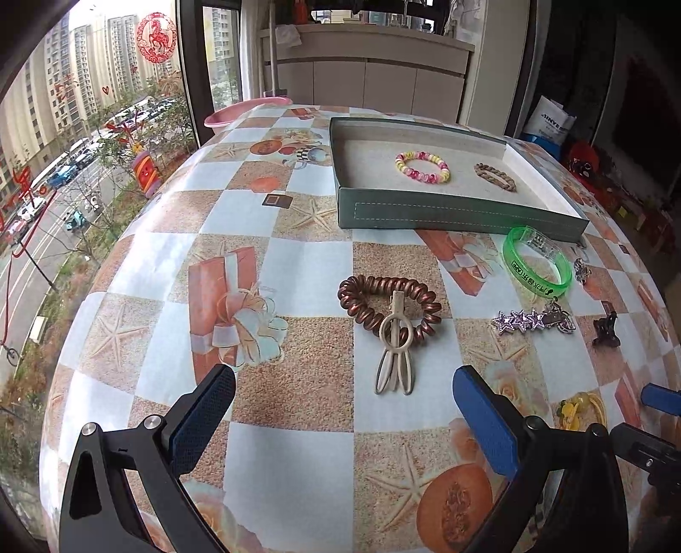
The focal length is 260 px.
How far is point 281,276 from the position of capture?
0.170m

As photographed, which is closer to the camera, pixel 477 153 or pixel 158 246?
pixel 158 246

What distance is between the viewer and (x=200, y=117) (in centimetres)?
86.5

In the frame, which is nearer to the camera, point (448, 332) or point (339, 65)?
point (448, 332)

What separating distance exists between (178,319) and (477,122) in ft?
5.411

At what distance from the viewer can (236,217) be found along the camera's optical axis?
0.202 m

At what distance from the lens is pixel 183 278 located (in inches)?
6.27

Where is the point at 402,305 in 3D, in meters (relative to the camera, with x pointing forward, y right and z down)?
(0.138, 0.032, 0.008)

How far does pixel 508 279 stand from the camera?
179 millimetres

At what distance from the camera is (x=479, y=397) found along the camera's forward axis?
8.2cm

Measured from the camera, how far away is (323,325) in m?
0.150

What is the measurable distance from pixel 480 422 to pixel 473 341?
7.5 cm

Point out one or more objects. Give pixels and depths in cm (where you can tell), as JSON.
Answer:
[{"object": "brown braided bracelet", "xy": [495, 177]}, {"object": "pink basin", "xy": [229, 114], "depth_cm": 95.6}, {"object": "pink-yellow bead bracelet", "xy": [422, 167]}, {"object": "grey-green tray", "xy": [447, 215], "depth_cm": 19.4}, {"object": "beige clip", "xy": [396, 357], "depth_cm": 13.5}, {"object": "brown coil hair tie", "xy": [366, 298]}]

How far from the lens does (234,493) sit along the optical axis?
0.293ft

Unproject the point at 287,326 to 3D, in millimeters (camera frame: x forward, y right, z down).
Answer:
(150, -32, 20)

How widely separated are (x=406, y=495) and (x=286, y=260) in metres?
0.161

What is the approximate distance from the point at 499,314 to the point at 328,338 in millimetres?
114

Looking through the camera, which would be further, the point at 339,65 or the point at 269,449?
the point at 339,65
